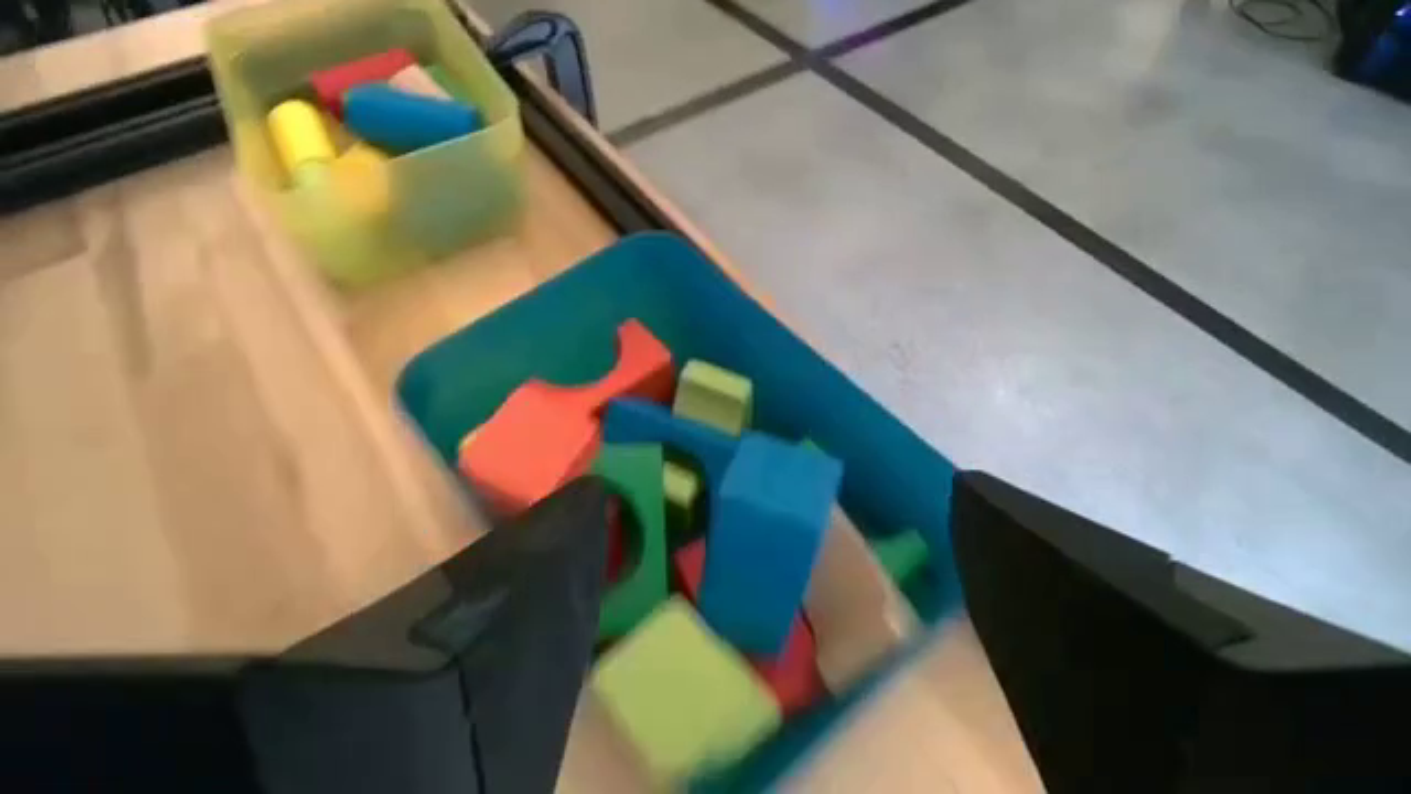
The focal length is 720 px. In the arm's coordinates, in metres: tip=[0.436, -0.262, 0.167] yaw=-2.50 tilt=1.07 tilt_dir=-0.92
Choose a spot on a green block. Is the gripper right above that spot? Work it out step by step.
Green block: pixel (688, 702)
Where the gripper would land: (761, 698)
Gap right in the image ≈ -0.018 m
Gap up in the image ≈ 0.000 m
Image right, in the arm's axes = (cos(yaw), sin(yaw)) = (cos(-2.50), sin(-2.50)) = (-0.801, -0.598)
Image up, in the arm's axes = (-sin(yaw), cos(yaw)) = (0.598, -0.801)
Move = gap right × image right + gap up × image up = -0.018 × (-0.801, -0.598) + 0.000 × (0.598, -0.801) = (0.014, 0.011) m
Goal = tip + move = (0.436, -0.262) + (0.014, 0.011) = (0.450, -0.251) m
Distance to move = √(0.014² + 0.011²) = 0.018 m
Lined up (within 0.02 m)? 0.018 < 0.02, so yes
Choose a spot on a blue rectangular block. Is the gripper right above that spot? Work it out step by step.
Blue rectangular block: pixel (772, 506)
Where the gripper would land: (761, 698)
Gap right in the image ≈ 0.004 m
Gap up in the image ≈ 0.042 m
Image right, in the arm's axes = (cos(yaw), sin(yaw)) = (cos(-2.50), sin(-2.50)) = (-0.801, -0.598)
Image up, in the arm's axes = (-sin(yaw), cos(yaw)) = (0.598, -0.801)
Move = gap right × image right + gap up × image up = 0.004 × (-0.801, -0.598) + 0.042 × (0.598, -0.801) = (0.022, -0.036) m
Goal = tip + move = (0.436, -0.262) + (0.022, -0.036) = (0.458, -0.298) m
Distance to move = √(0.022² + (-0.036)²) = 0.042 m
Lined up (within 0.02 m)? 0.042 ≥ 0.02, so no
